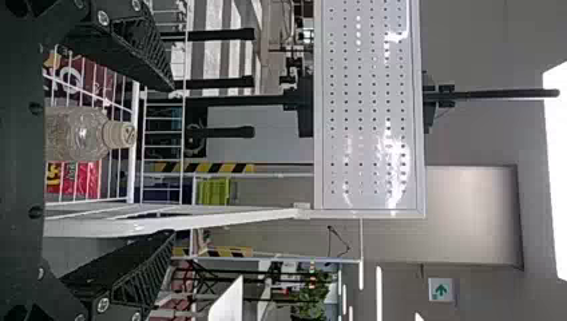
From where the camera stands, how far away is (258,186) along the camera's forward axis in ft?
7.072

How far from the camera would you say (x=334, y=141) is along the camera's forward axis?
514mm

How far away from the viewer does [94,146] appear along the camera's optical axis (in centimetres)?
31.5

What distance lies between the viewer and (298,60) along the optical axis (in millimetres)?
8685

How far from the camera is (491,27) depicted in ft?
7.796

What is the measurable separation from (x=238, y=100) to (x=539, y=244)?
2021 millimetres

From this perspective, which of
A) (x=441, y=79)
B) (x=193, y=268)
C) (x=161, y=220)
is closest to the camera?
(x=161, y=220)

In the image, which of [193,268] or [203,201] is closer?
[203,201]

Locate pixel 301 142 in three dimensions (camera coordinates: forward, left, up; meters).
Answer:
(2.188, -0.103, 0.126)

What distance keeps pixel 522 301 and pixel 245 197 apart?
1.990 m

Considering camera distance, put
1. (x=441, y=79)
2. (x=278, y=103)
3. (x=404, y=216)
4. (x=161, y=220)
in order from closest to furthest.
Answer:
1. (x=161, y=220)
2. (x=404, y=216)
3. (x=278, y=103)
4. (x=441, y=79)

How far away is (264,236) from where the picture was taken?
2.103 m

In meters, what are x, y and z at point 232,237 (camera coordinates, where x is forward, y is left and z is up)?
(2.130, 0.410, -0.574)

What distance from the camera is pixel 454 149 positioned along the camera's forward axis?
9.060 ft

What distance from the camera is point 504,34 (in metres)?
2.214

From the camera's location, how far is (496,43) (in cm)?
230.0

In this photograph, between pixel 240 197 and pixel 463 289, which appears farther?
pixel 463 289

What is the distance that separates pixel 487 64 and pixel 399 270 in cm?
218.5

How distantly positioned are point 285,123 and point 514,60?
1738 millimetres

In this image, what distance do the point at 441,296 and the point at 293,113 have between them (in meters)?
2.216

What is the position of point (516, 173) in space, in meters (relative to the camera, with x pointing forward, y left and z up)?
(2.001, -1.593, -0.097)

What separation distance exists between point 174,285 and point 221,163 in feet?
3.804

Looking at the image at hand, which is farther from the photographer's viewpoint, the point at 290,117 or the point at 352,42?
the point at 290,117
